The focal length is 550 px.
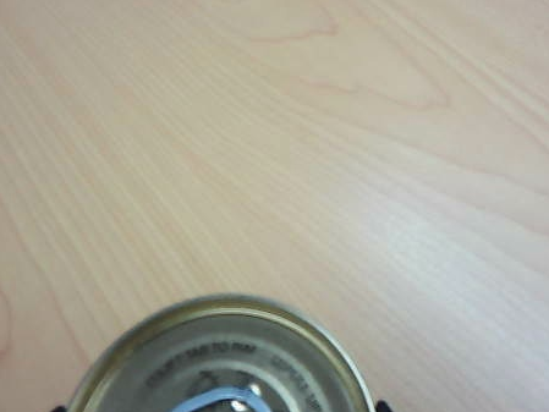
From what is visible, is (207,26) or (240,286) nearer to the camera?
(240,286)

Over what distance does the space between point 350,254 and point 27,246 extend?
12.9cm

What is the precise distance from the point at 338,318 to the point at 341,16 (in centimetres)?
17.4

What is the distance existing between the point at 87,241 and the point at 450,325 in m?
0.142

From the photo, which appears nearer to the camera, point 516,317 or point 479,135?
point 516,317

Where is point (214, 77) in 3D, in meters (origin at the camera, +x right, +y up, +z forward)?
(-0.030, 0.064, 0.276)

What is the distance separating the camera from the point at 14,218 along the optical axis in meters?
0.232

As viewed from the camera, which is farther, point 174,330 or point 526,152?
point 526,152

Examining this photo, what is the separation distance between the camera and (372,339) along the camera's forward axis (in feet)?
0.633

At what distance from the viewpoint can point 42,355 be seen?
0.645ft

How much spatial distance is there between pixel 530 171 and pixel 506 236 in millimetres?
35

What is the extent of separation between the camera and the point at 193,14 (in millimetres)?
307

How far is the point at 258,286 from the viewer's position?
0.680 feet

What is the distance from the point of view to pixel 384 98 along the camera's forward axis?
0.260 metres

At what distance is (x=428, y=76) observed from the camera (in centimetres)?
26.7

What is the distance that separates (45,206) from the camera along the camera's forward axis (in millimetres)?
235

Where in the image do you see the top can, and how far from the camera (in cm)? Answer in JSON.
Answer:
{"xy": [218, 408], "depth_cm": 9.5}

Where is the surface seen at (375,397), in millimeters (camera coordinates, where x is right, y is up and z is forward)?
(33, -63, 181)
